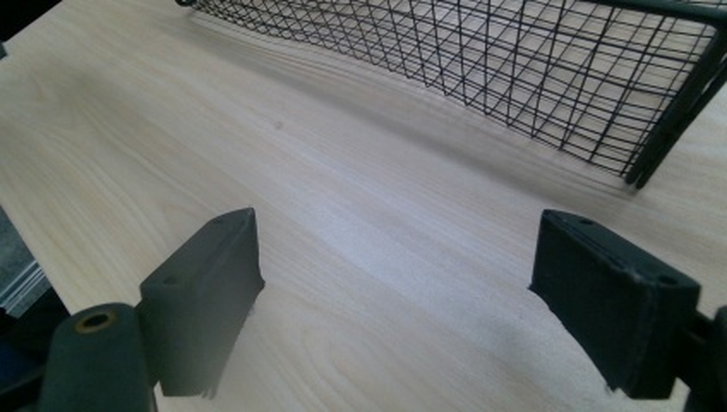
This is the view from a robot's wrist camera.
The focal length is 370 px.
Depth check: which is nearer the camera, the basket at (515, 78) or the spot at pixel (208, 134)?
the basket at (515, 78)
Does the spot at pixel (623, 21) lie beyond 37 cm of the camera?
no
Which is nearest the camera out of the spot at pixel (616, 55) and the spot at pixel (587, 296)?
the spot at pixel (587, 296)
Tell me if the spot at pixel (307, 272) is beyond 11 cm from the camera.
yes
